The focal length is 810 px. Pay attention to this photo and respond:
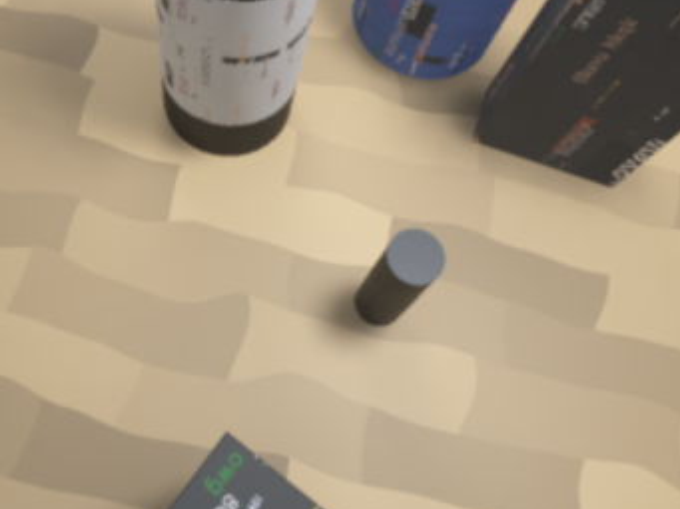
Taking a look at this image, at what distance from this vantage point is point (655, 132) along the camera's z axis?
428 millimetres

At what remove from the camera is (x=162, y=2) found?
34.6cm

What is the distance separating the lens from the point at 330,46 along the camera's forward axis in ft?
1.614

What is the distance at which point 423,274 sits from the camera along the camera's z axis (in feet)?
1.207

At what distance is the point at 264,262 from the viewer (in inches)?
17.42

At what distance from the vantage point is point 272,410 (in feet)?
1.376

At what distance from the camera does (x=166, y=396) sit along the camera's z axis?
41.2cm
